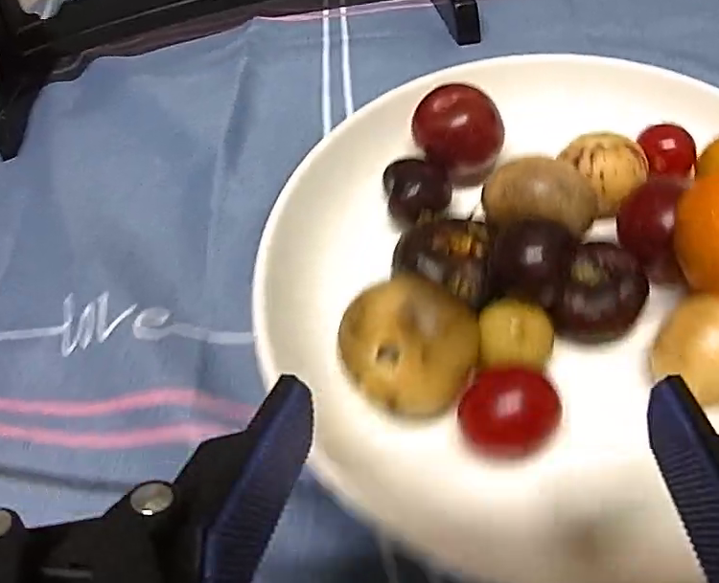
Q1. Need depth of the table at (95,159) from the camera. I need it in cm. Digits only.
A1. 31.9

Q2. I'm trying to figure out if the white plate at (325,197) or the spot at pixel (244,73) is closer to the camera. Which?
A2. white plate at (325,197)

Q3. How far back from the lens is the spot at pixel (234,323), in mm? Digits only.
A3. 242

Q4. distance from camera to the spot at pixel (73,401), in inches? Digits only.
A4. 8.8

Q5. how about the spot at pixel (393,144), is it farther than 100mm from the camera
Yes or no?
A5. Yes.

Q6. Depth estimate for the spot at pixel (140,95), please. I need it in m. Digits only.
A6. 0.354

